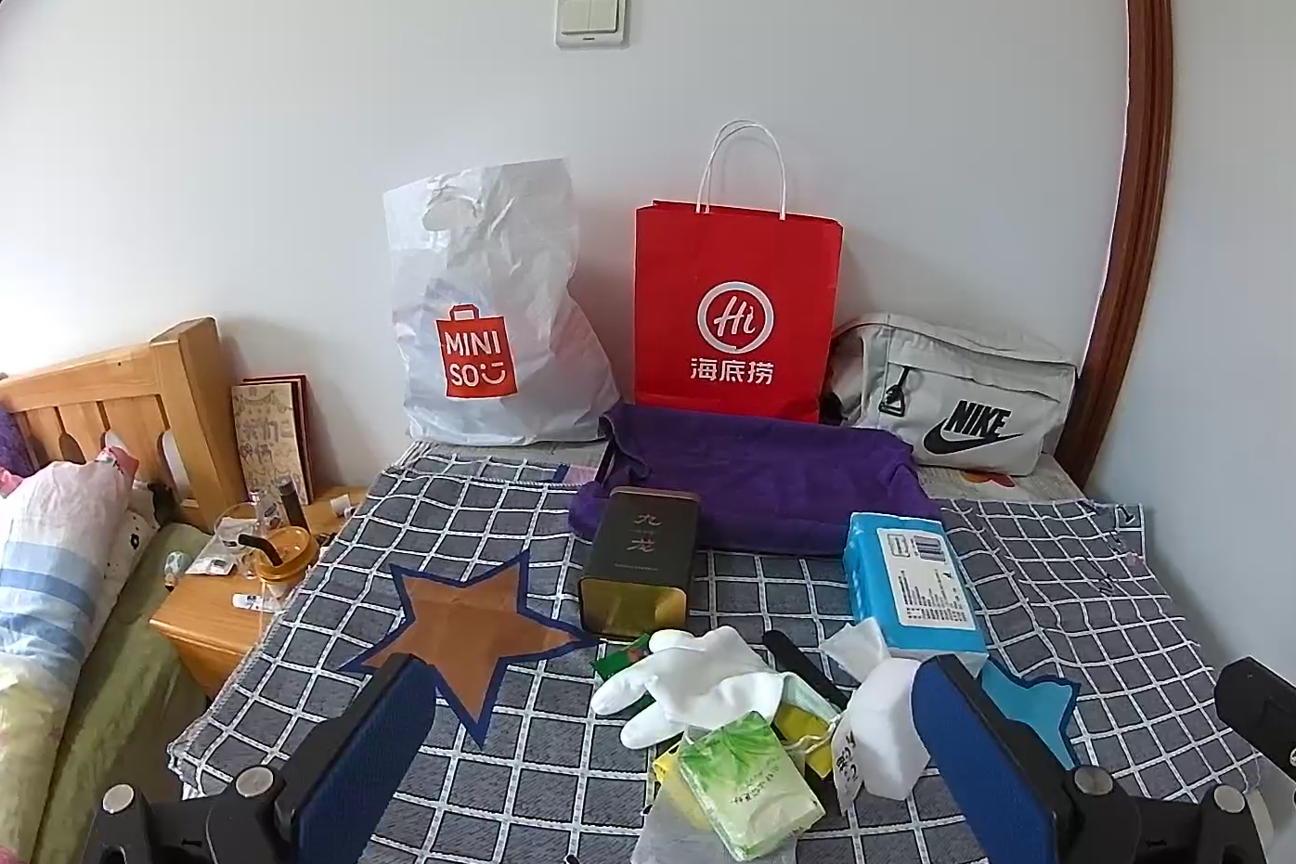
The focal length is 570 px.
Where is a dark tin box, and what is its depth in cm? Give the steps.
Location: (639, 562)
Endpoints: (585, 559), (692, 571)
Apparent size = √((692 − 585)² + (571 − 559)²) = 108 px
True size ≈ 7.8 cm
Distance from the camera = focal length × true size ÷ apparent size = 570 × 7.8 ÷ 108 = 41.2 cm
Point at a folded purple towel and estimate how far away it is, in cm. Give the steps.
Location: (759, 474)
Endpoints: (597, 471), (927, 495)
Apparent size = √((927 − 597)² + (495 − 471)²) = 331 px
True size ≈ 34.9 cm
Distance from the camera = focal length × true size ÷ apparent size = 570 × 34.9 ÷ 331 = 60.1 cm
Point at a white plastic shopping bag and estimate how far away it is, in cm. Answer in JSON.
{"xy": [490, 326], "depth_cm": 53.6}
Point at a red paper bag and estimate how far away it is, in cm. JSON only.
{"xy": [736, 316], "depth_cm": 61.5}
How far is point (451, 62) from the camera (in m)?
0.535
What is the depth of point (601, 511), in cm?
50.9
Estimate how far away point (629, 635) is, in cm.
42.8
